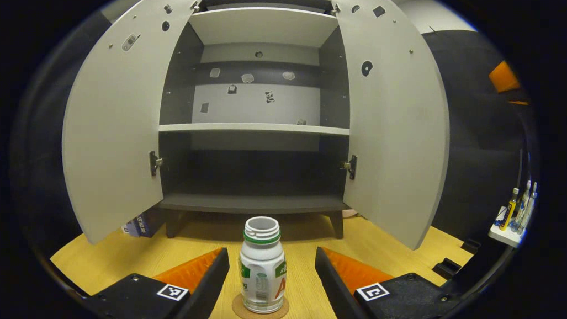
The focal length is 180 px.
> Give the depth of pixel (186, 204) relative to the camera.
37.2 centimeters.
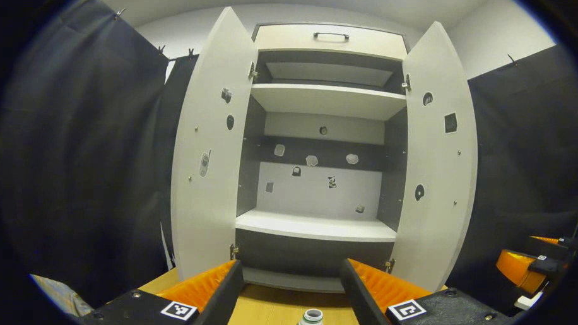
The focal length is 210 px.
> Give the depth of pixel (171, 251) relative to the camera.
99.0 centimeters.
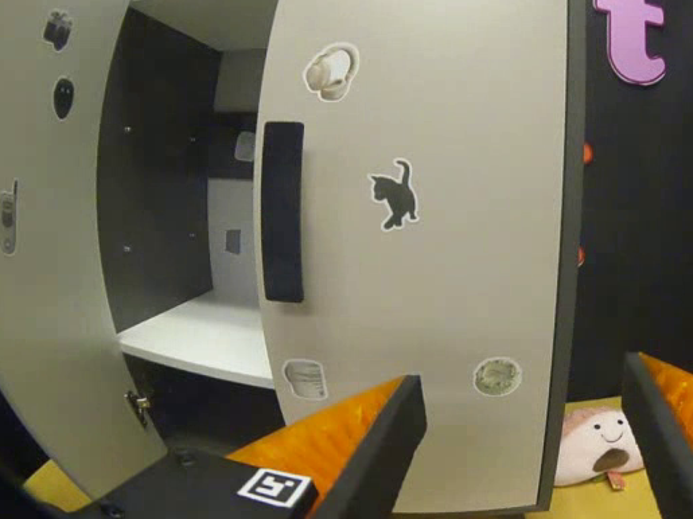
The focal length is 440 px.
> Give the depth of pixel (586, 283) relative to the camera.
85.9 centimeters.
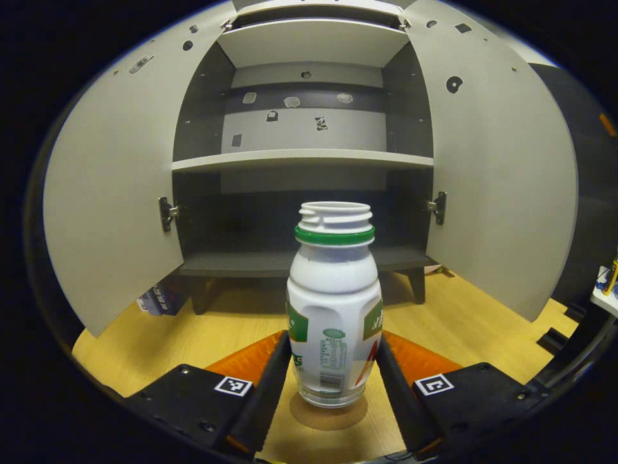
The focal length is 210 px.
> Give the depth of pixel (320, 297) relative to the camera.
8.8 centimeters.
